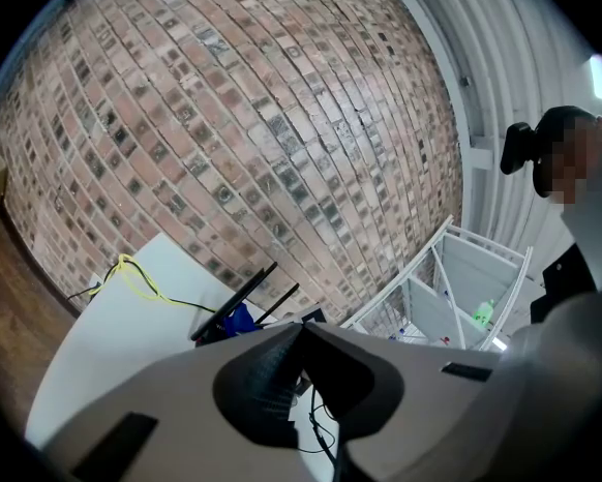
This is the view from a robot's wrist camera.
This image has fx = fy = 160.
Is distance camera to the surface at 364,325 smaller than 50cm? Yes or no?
No
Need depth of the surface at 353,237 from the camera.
64.6cm
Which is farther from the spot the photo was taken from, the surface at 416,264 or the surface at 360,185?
The surface at 416,264
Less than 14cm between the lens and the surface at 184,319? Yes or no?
No
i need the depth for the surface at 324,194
52.8cm
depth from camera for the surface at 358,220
62.3cm
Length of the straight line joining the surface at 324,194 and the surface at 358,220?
19.9cm
